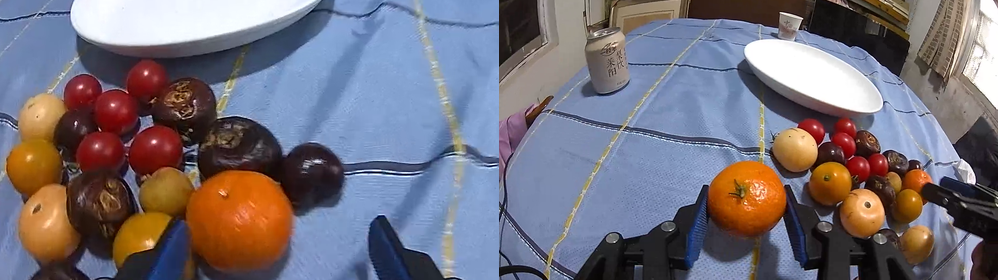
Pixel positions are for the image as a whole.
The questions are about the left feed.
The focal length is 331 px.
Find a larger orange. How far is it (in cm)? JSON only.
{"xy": [239, 220], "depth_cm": 12.6}
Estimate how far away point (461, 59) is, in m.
0.240
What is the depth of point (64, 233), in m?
0.136
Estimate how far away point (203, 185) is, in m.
0.142
